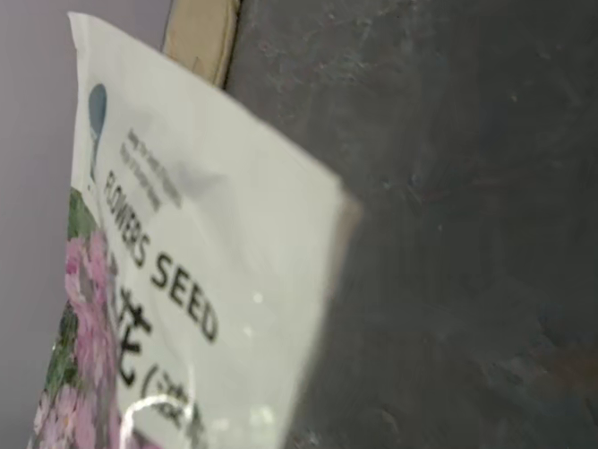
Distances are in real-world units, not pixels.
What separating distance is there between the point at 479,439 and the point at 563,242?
5.0 centimetres

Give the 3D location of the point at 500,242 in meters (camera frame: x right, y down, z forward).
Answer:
(0.048, 0.003, 0.174)

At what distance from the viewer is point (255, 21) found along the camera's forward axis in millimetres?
332

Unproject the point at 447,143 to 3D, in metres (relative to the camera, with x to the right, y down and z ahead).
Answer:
(0.041, -0.023, 0.194)

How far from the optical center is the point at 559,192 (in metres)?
0.161

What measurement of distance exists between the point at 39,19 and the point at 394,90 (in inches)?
16.36

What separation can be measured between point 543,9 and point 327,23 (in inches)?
4.26

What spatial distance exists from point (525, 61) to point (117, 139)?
0.384 ft

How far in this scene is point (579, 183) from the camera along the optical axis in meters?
0.158

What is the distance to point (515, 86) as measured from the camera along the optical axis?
0.578 ft

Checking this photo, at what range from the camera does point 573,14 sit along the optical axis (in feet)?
0.537

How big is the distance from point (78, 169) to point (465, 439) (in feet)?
0.387

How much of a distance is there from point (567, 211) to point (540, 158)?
0.048ft

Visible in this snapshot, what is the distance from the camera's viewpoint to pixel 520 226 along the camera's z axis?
0.170 m

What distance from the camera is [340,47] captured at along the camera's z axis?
25.2 cm

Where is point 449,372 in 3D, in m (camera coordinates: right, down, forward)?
(0.037, 0.036, 0.182)

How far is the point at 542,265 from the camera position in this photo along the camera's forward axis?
0.163 m

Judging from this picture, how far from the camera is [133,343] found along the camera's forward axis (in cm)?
8.6
